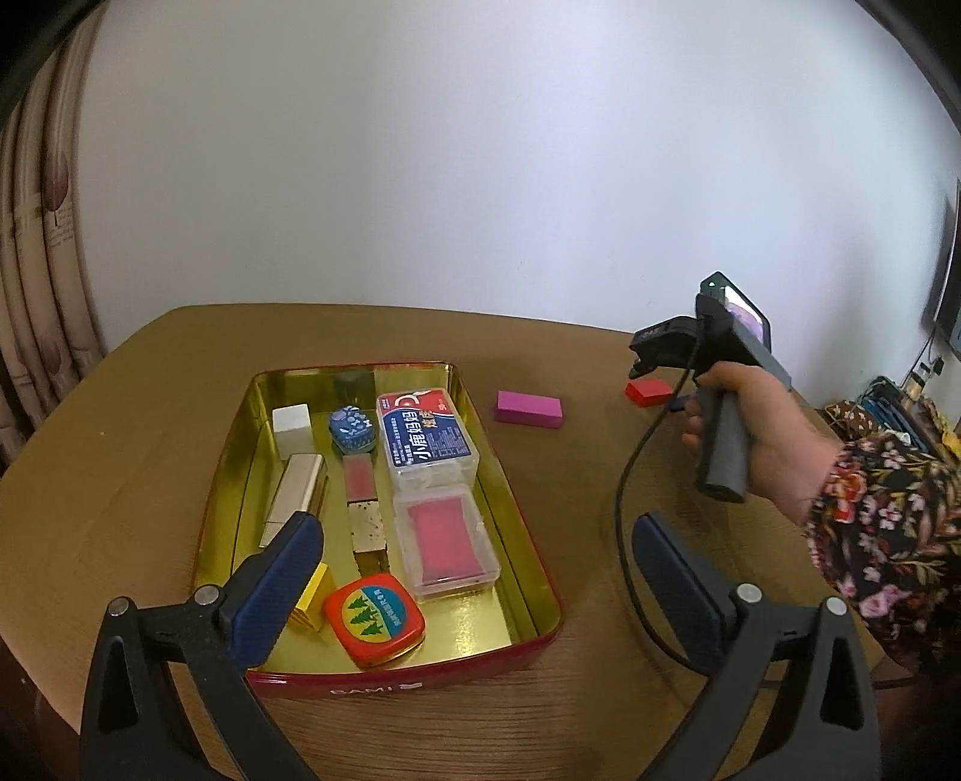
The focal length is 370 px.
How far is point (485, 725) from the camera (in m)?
0.135
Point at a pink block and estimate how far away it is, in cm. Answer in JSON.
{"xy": [530, 408], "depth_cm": 33.3}
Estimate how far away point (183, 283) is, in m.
0.491
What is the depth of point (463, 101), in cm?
37.5
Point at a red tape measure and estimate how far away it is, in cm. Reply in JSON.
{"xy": [375, 618], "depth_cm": 16.7}
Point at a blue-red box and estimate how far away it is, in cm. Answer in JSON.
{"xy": [427, 443], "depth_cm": 24.9}
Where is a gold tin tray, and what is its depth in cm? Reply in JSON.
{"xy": [530, 577], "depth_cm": 19.1}
